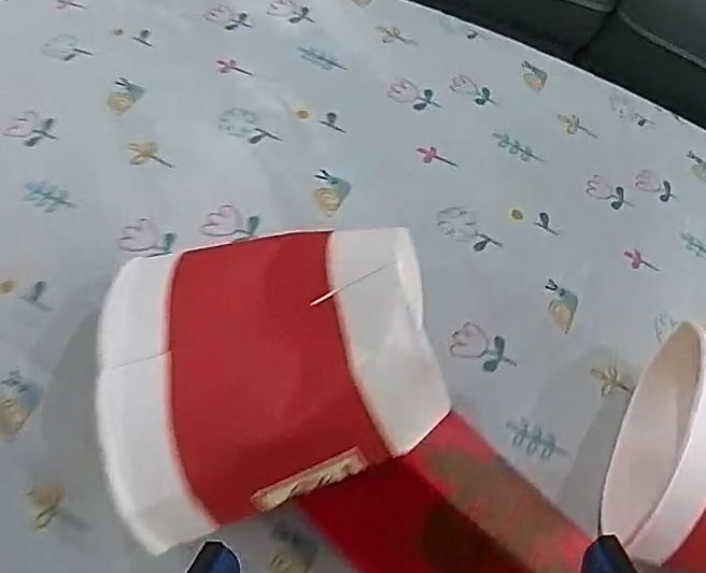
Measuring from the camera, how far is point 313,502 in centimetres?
18.8

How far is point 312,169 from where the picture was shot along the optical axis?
257 mm

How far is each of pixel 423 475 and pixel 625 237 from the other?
0.17m

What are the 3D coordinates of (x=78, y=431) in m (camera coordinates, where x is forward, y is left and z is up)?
(0.186, 0.084, -0.042)

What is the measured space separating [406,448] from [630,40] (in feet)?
2.12

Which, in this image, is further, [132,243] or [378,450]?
[132,243]

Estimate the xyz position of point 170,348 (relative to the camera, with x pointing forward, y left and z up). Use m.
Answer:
(0.167, 0.047, -0.015)

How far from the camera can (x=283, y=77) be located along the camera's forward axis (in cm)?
28.1

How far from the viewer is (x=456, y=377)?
0.22 metres

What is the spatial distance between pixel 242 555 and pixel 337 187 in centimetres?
14.0

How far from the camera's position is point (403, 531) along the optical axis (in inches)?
7.41

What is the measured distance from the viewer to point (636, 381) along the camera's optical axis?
0.23 metres

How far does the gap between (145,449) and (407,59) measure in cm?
22.3

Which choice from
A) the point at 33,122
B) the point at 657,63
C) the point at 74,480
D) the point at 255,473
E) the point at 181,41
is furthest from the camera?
the point at 657,63

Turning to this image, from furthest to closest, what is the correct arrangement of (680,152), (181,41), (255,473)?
(680,152) → (181,41) → (255,473)

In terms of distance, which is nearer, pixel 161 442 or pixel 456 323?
pixel 161 442

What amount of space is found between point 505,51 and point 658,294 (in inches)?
5.90

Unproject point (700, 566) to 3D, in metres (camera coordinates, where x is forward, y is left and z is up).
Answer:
(0.181, -0.113, -0.089)

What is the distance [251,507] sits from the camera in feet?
0.50

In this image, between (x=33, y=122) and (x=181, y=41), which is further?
(x=181, y=41)

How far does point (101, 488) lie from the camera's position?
17.9cm

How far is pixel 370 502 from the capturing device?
191 mm

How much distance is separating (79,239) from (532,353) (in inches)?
6.54
